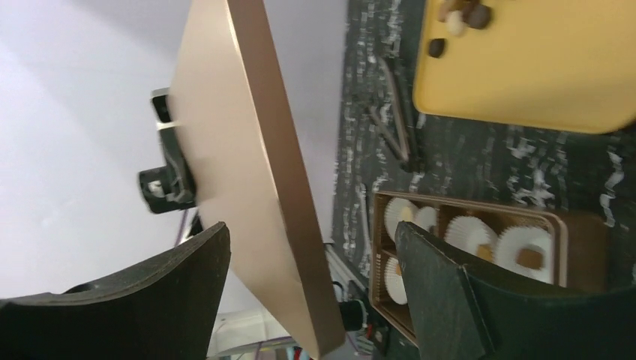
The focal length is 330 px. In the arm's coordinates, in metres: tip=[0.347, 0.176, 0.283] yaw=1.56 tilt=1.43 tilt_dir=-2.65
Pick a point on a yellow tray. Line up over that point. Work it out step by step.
Yellow tray: pixel (540, 67)
Where the gripper would land: (314, 224)
Gap right in the picture ≈ -0.074 m (measured in the arm's xy plane; from this camera angle, the point appears right of the landing spot)
Gap up in the picture ≈ 0.162 m
Picture right, in the arm's axes = (cos(yaw), sin(yaw)) = (cos(1.56), sin(1.56)) = (0.011, 1.000)
Picture up, in the arm's axes = (-sin(yaw), cos(yaw)) = (-1.000, 0.011)
Move = gap right × picture right + gap up × picture up = -0.074 × (0.011, 1.000) + 0.162 × (-1.000, 0.011) = (-0.163, -0.072) m
New position = tip + move = (0.347, 0.176) + (-0.163, -0.072) = (0.184, 0.104) m
Distance to move = √((-0.163)² + (-0.072)²) = 0.178 m
Lined up to begin with (within 0.02 m)? 0.178 ≥ 0.02, so no
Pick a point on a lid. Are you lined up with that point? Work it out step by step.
Lid: pixel (255, 172)
Where the gripper would land: (314, 224)
Gap right in the picture ≈ -0.015 m
Gap up in the picture ≈ 0.026 m
Picture right, in the arm's axes = (cos(yaw), sin(yaw)) = (cos(1.56), sin(1.56)) = (0.011, 1.000)
Picture up, in the arm's axes = (-sin(yaw), cos(yaw)) = (-1.000, 0.011)
Move = gap right × picture right + gap up × picture up = -0.015 × (0.011, 1.000) + 0.026 × (-1.000, 0.011) = (-0.026, -0.015) m
New position = tip + move = (0.347, 0.176) + (-0.026, -0.015) = (0.321, 0.161) m
Distance to move = √((-0.026)² + (-0.015)²) = 0.030 m
Lined up (within 0.02 m)? 0.030 ≥ 0.02, so no
